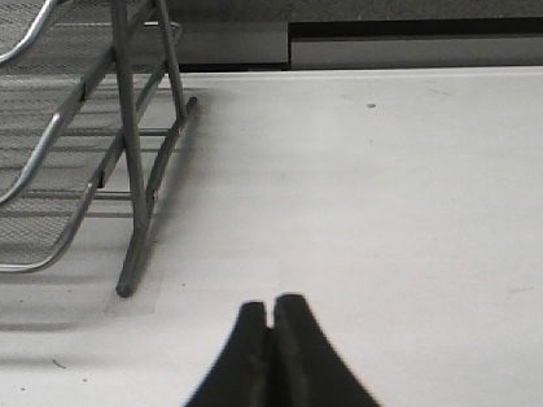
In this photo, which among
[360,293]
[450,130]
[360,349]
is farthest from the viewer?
[450,130]

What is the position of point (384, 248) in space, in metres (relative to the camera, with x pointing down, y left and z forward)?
(0.030, -0.077, 0.437)

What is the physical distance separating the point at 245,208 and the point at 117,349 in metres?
0.154

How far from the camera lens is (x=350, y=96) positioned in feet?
2.073

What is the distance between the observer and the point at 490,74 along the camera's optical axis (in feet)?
2.171

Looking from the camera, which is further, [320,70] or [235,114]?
[320,70]

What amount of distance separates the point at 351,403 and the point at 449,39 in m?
0.639

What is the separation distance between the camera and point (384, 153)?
542 mm

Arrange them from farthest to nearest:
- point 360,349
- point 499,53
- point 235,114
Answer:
1. point 499,53
2. point 235,114
3. point 360,349

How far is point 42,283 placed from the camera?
0.419 meters

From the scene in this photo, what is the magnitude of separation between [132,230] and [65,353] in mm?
116

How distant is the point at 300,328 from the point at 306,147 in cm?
46.2

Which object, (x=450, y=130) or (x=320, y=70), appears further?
(x=320, y=70)

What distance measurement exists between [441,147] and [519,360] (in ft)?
0.771

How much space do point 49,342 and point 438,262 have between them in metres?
0.246

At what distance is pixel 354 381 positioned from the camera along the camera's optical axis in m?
0.084

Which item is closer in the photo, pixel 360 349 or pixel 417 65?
pixel 360 349

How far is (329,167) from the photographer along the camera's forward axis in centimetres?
52.6

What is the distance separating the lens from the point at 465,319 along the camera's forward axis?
37.9 cm

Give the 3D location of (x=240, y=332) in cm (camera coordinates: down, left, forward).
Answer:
(2.0, 0.5, 9.8)

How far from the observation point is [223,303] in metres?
0.398

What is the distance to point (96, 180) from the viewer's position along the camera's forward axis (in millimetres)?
384

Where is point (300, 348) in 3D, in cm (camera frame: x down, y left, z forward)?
(2.1, -0.4, 9.3)
